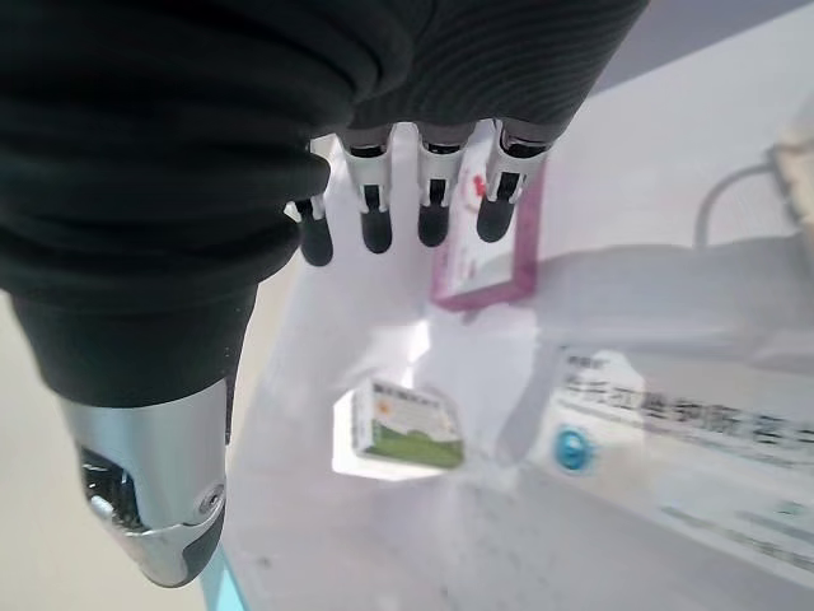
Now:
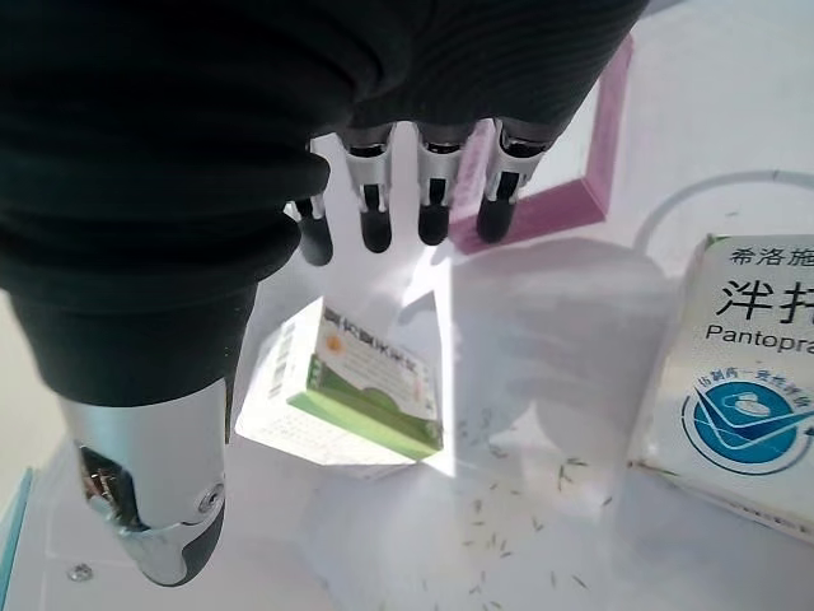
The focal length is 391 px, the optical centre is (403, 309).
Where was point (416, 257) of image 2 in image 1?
[412, 324]
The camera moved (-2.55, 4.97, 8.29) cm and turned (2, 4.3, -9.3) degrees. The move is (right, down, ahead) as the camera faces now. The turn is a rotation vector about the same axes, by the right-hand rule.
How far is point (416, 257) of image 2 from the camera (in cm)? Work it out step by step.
In image 1: (412, 324)
Lens distortion: small
Without the rotation = (412, 324) rotated by (-2, -4.3, 9.3) degrees = (379, 337)
Disparity in y = 337 - 257 = 80 px
Pixels from centre = 337 - 309 = 28 px
Depth = (focal length · move down - pixels from centre · move ahead) / disparity = (391 · 4.97 - 28 · 8.29) / 80 = (1943.27 - 232.12) / 80 = 1711.15 / 80 = 21.4 cm
